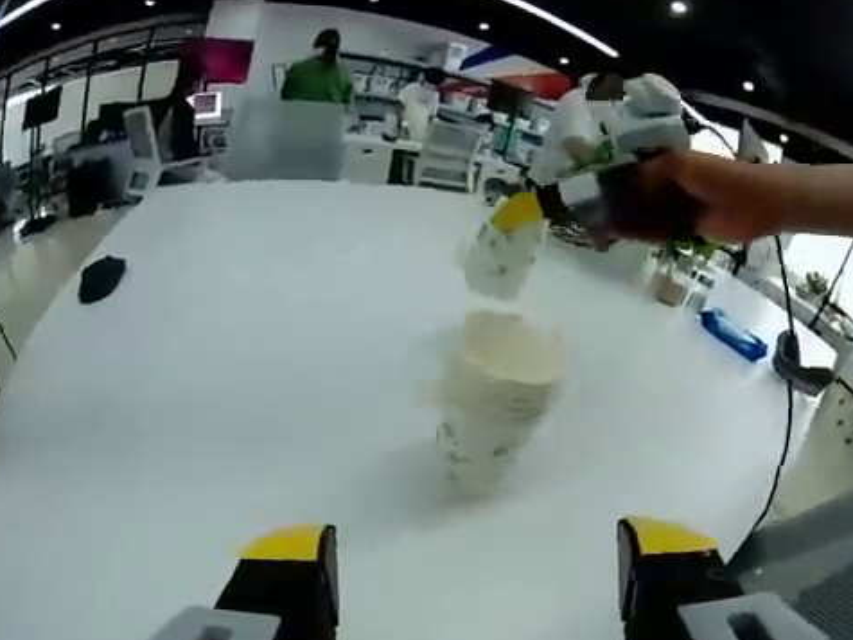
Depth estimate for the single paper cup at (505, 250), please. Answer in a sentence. The camera sees the single paper cup at (505, 250) at a depth of 332 mm.
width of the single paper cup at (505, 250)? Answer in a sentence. In reality, the single paper cup at (505, 250) is 58 mm wide.
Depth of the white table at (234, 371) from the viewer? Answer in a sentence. The camera's distance to the white table at (234, 371) comes out to 296 mm.
